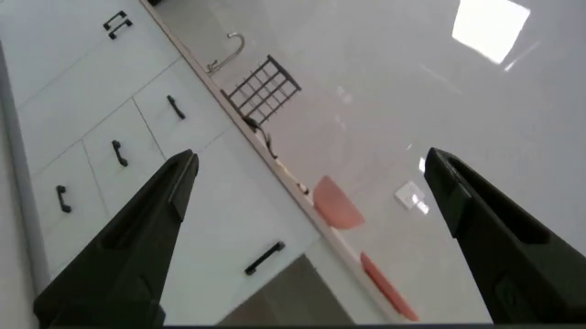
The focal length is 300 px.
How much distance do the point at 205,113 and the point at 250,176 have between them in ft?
0.94

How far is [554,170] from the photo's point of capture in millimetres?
1056

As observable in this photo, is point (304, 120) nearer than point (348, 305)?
No

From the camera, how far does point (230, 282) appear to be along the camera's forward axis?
0.66 meters

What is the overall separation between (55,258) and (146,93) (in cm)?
59.4

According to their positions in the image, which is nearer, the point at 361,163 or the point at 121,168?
the point at 121,168

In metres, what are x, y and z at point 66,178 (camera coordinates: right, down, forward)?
(-0.764, 0.044, 1.023)

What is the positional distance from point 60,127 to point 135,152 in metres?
0.35

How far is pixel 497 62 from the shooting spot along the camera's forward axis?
1.28 metres

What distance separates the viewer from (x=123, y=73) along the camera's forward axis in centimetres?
102.9

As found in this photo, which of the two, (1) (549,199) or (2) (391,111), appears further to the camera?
(2) (391,111)

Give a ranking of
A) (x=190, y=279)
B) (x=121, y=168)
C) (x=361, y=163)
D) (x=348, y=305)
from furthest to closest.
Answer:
(x=361, y=163)
(x=121, y=168)
(x=190, y=279)
(x=348, y=305)

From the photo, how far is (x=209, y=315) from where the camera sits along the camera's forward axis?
64.8cm

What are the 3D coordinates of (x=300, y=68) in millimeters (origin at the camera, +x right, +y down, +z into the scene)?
(71, -536, 1621)

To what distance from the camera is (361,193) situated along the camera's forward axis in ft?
4.15

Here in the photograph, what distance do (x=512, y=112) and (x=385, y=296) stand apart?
107.1 centimetres

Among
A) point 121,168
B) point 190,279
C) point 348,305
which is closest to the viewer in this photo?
point 348,305

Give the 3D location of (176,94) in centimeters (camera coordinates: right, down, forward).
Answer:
(-37.1, -23.8, 98.8)

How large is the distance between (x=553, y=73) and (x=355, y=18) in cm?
94.5

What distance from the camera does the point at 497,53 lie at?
128.7 cm

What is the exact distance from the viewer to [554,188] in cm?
103.5

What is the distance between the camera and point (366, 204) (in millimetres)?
1239

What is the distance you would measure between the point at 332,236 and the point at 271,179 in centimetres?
20.8
